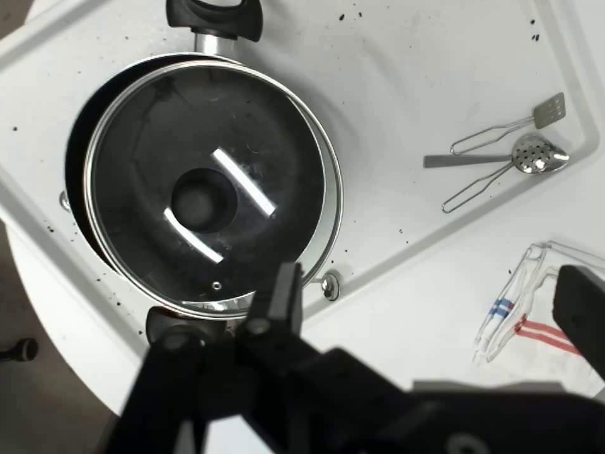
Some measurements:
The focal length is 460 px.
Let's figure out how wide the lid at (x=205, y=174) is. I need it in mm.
about 234 millimeters
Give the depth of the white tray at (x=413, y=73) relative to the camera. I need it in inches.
about 20.8 inches
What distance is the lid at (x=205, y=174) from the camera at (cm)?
about 39.0 centimeters
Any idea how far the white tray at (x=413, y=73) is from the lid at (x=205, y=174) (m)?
about 0.274 meters
